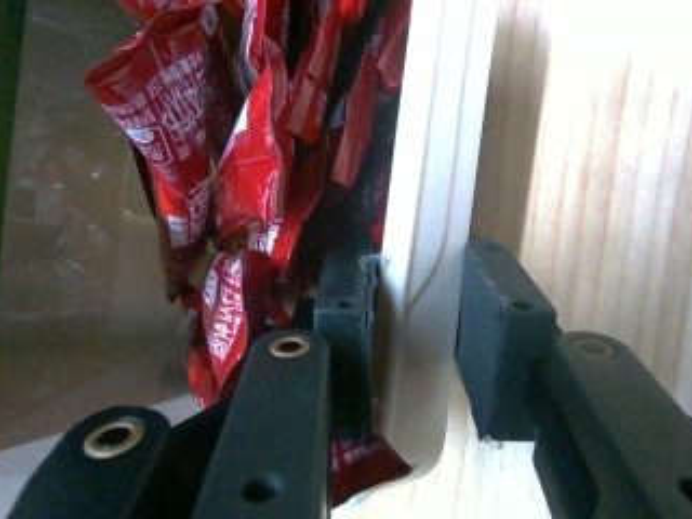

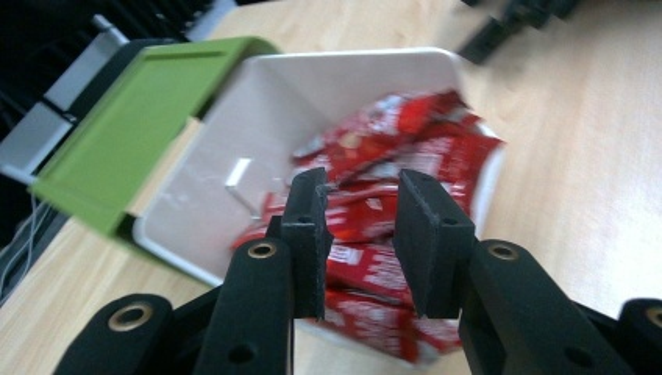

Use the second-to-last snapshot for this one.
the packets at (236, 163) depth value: 0.092m
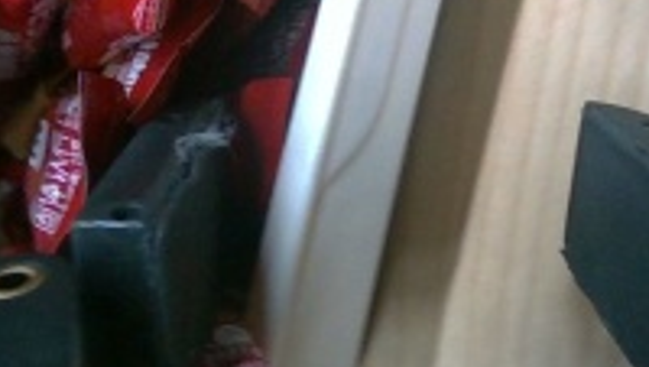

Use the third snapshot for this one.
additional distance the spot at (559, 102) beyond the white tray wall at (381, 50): 0.041m
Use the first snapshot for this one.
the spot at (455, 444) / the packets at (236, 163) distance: 0.113m
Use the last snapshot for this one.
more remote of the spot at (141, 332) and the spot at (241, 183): the spot at (241, 183)
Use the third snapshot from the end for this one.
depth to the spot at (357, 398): 0.080m
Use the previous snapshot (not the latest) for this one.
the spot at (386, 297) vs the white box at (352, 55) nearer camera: the spot at (386, 297)
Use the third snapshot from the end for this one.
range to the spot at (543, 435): 0.067m
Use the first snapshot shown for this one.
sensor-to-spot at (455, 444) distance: 0.150m
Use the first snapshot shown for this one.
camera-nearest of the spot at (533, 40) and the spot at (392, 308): the spot at (392, 308)
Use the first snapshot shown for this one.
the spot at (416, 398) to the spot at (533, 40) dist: 0.113m
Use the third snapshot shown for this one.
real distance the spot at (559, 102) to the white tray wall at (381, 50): 0.056m
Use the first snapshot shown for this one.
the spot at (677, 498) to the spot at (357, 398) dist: 0.047m
